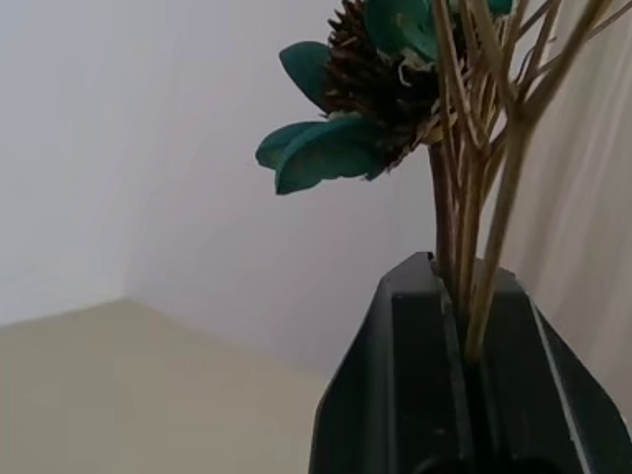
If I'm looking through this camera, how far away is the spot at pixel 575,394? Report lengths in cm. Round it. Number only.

6

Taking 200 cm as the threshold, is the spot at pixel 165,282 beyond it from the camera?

no

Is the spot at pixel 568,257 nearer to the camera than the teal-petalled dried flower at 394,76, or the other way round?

teal-petalled dried flower at 394,76

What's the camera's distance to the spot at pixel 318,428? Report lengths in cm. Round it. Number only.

7

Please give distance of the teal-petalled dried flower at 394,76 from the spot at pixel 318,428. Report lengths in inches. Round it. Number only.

2

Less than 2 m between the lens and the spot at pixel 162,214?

yes

